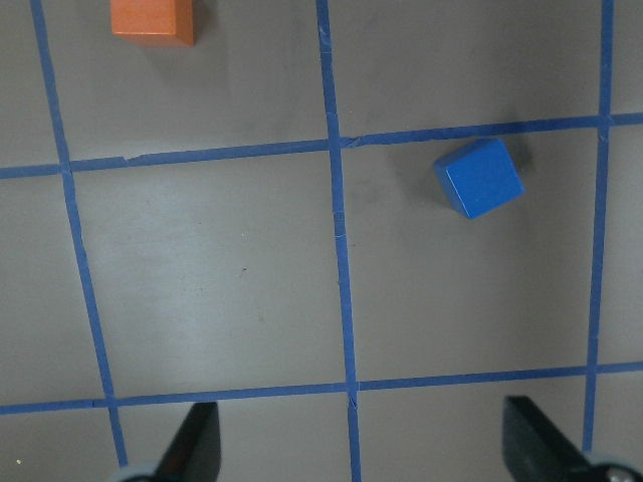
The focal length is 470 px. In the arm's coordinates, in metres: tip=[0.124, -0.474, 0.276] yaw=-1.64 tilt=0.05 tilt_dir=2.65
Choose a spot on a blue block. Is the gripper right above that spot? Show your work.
Blue block: at (479, 178)
Going straight down, the gripper lands at: (342, 257)
Offset right in the image ≈ 0.108 m
Offset up in the image ≈ 0.072 m
Image right, in the arm's axes = (cos(yaw), sin(yaw)) = (cos(-1.64), sin(-1.64)) = (-0.069, -0.998)
Image up, in the arm's axes = (-sin(yaw), cos(yaw)) = (0.998, -0.069)
Move = offset right * image right + offset up * image up = 0.108 * (-0.069, -0.998) + 0.072 * (0.998, -0.069) = (0.064, -0.113) m
Target = tip + move = (0.124, -0.474) + (0.064, -0.113) = (0.188, -0.587) m
Distance to move = sqrt(0.064^2 + (-0.113)^2) = 0.130 m
Lined up (within 0.02 m)? 0.130 >= 0.02, so no
